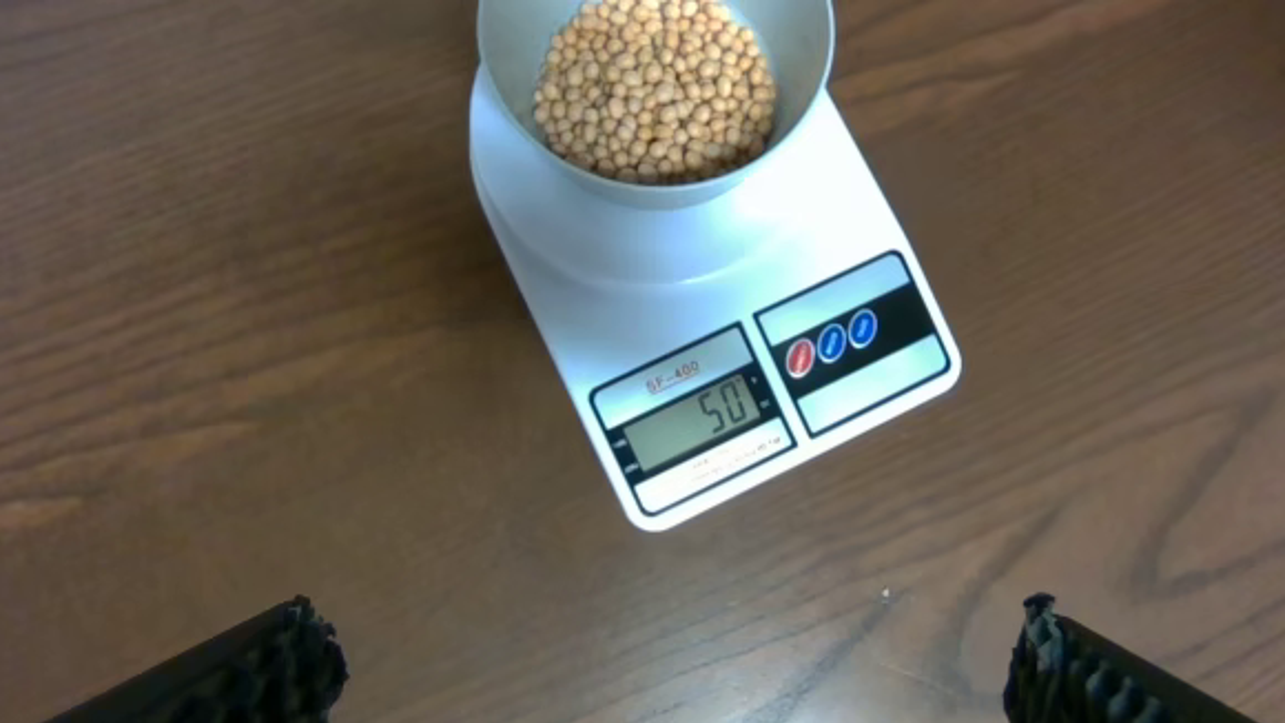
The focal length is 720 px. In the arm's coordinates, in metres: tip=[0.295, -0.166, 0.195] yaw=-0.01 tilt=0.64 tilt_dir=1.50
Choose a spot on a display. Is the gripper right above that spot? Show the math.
Display: at (714, 411)
Where the gripper would land: (650, 572)
Offset right in the image ≈ 0.024 m
Offset up in the image ≈ 0.063 m
Image right, in the arm's axes = (cos(yaw), sin(yaw)) = (cos(-0.01), sin(-0.01)) = (1.000, -0.010)
Image up, in the arm's axes = (-sin(yaw), cos(yaw)) = (0.010, 1.000)
Move = offset right × image right + offset up × image up = 0.024 × (1.000, -0.010) + 0.063 × (0.010, 1.000) = (0.025, 0.063) m
Target = tip + move = (0.295, -0.166) + (0.025, 0.063) = (0.320, -0.103) m
Distance to move = √(0.025² + 0.063²) = 0.068 m
Lined up (within 0.02 m)? 0.068 ≥ 0.02, so no
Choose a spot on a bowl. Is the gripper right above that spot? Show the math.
Bowl: at (794, 45)
Where the gripper would land: (650, 572)
Offset right in the image ≈ 0.049 m
Offset up in the image ≈ 0.194 m
Image right, in the arm's axes = (cos(yaw), sin(yaw)) = (cos(-0.01), sin(-0.01)) = (1.000, -0.010)
Image up, in the arm's axes = (-sin(yaw), cos(yaw)) = (0.010, 1.000)
Move = offset right × image right + offset up × image up = 0.049 × (1.000, -0.010) + 0.194 × (0.010, 1.000) = (0.051, 0.194) m
Target = tip + move = (0.295, -0.166) + (0.051, 0.194) = (0.346, 0.028) m
Distance to move = √(0.051² + 0.194²) = 0.201 m
Lined up (within 0.02 m)? 0.201 ≥ 0.02, so no
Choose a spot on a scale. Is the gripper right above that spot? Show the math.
Scale: at (741, 320)
Where the gripper would land: (650, 572)
Offset right in the image ≈ 0.034 m
Offset up in the image ≈ 0.099 m
Image right, in the arm's axes = (cos(yaw), sin(yaw)) = (cos(-0.01), sin(-0.01)) = (1.000, -0.010)
Image up, in the arm's axes = (-sin(yaw), cos(yaw)) = (0.010, 1.000)
Move = offset right × image right + offset up × image up = 0.034 × (1.000, -0.010) + 0.099 × (0.010, 1.000) = (0.035, 0.099) m
Target = tip + move = (0.295, -0.166) + (0.035, 0.099) = (0.330, -0.067) m
Distance to move = √(0.035² + 0.099²) = 0.105 m
Lined up (within 0.02 m)? 0.105 ≥ 0.02, so no
